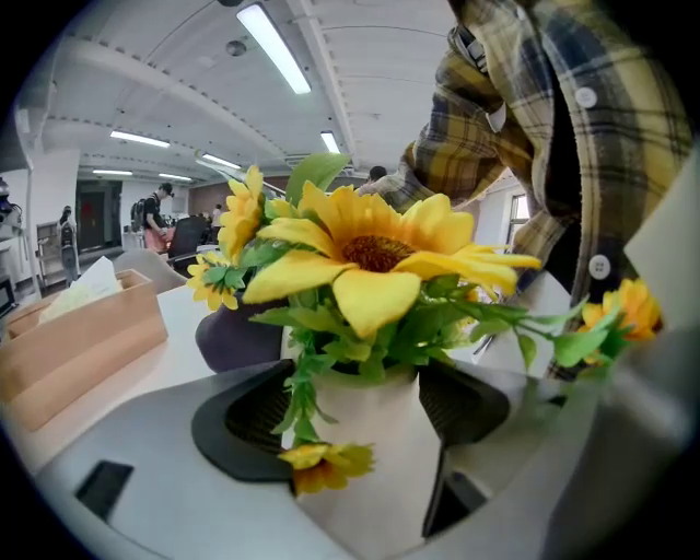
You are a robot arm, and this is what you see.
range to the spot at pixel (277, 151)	329 centimetres
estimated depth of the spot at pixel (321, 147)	324 centimetres
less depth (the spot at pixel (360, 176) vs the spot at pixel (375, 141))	The spot at pixel (375, 141)
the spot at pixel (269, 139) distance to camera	280 centimetres
